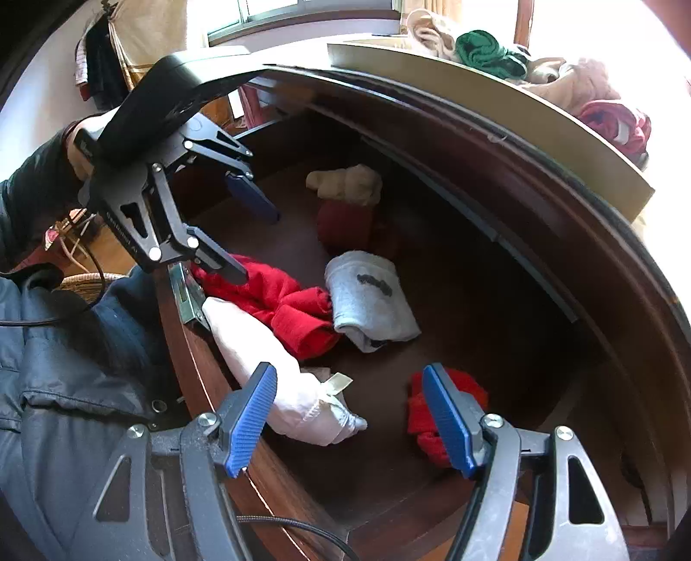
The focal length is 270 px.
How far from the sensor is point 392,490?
0.475ft

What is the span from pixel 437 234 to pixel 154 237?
0.764 ft

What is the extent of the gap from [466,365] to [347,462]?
112 mm

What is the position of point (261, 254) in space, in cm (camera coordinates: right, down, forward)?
(-8.1, -4.2, 24.8)

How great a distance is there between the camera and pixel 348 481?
0.495 feet

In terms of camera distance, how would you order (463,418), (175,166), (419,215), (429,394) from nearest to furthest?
(463,418) → (429,394) → (175,166) → (419,215)

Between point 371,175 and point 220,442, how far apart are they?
26.2 centimetres

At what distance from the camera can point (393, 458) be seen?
0.157 m

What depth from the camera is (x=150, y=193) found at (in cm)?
12.3

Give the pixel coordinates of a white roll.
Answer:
(296, 397)

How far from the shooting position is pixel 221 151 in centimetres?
17.6

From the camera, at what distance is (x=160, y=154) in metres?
0.124

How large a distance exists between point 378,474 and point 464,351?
11.1 centimetres

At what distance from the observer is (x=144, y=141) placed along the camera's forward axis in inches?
3.88

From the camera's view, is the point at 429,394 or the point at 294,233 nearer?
the point at 429,394

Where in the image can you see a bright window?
[302, 10]

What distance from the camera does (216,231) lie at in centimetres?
26.6

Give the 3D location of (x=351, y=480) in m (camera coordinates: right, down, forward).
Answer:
(0.005, 0.126, 0.151)

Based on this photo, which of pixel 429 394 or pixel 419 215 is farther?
pixel 419 215
